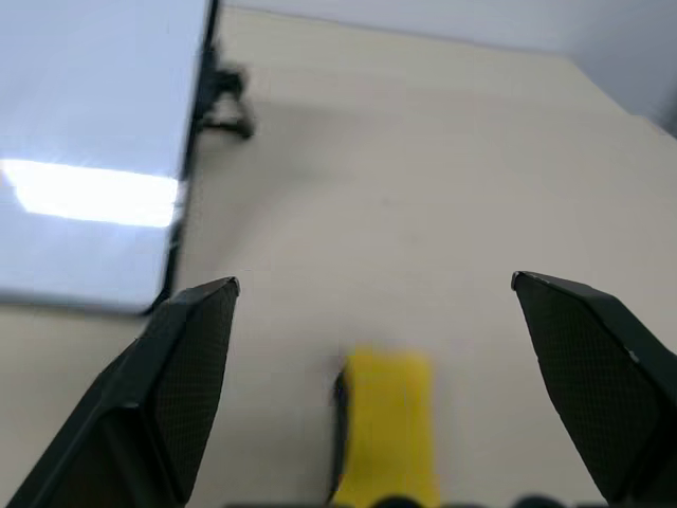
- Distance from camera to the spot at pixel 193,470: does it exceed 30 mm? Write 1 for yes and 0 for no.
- 1
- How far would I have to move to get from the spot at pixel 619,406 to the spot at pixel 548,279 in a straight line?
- about 30 mm
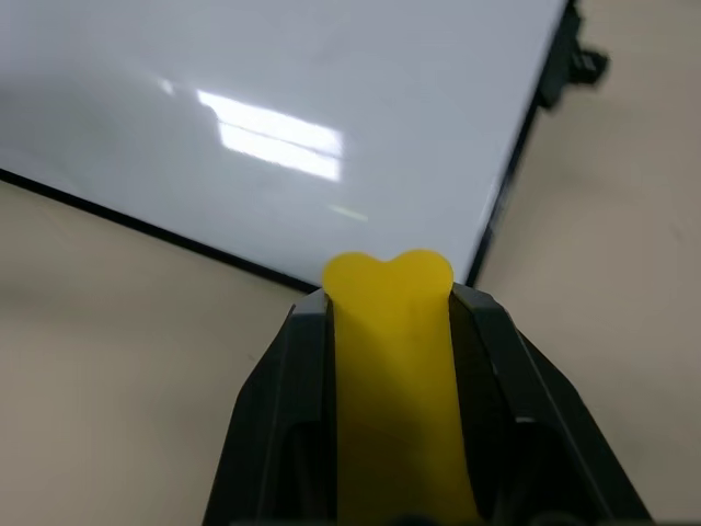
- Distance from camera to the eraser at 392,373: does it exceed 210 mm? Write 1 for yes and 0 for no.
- 0
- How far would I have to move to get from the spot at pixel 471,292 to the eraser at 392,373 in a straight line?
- about 25 mm
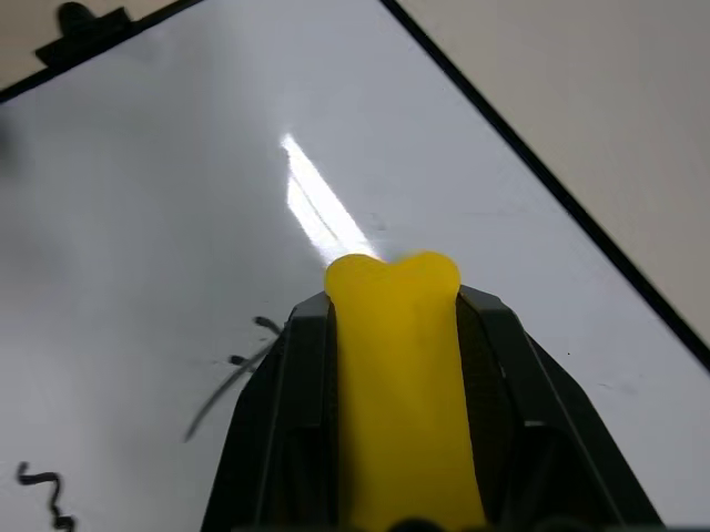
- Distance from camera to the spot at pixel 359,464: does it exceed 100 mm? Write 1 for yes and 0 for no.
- 0
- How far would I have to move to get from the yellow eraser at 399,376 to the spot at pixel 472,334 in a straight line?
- about 16 mm
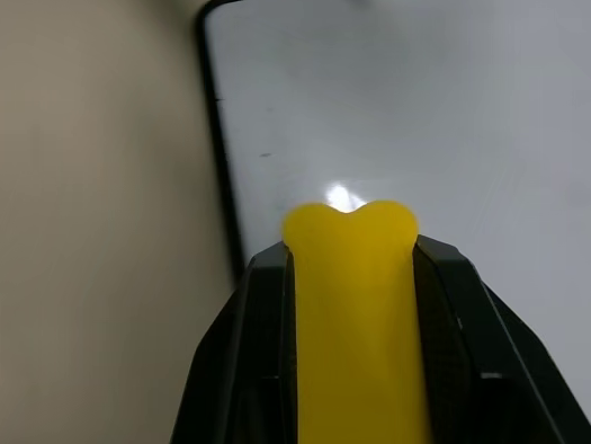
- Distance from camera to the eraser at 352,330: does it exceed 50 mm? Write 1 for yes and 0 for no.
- 1
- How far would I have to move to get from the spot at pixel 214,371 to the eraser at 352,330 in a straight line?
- about 30 mm
